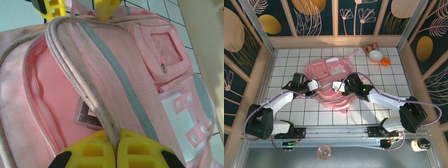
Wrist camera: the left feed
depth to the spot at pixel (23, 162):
3.9 inches
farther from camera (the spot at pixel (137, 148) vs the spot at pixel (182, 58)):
The spot at pixel (182, 58)
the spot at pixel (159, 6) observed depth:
18.8 inches
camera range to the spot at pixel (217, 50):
18.7 inches
